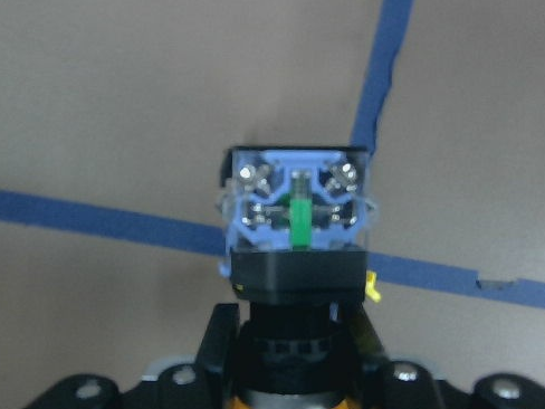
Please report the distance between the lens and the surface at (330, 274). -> ~124 mm
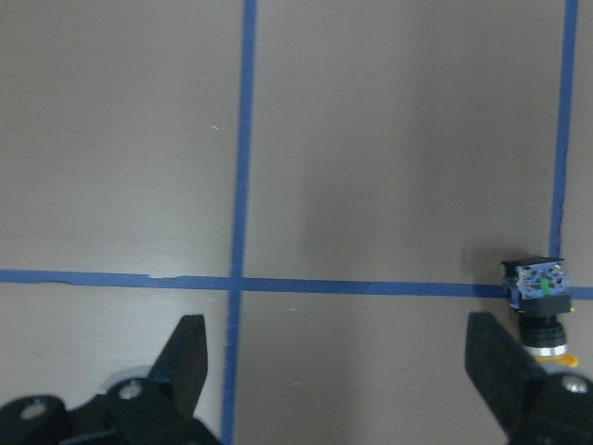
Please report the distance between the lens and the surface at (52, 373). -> ~319 mm
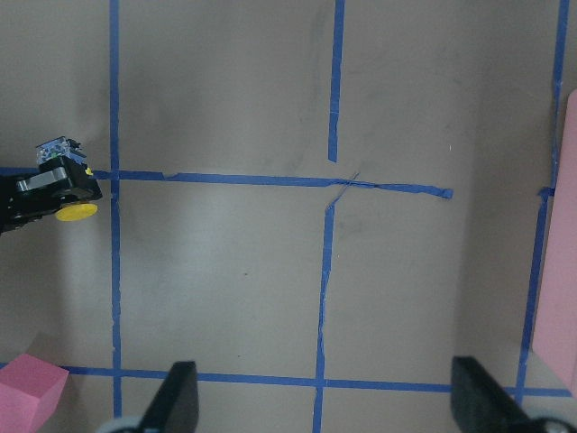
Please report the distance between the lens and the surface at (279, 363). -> ~494 mm
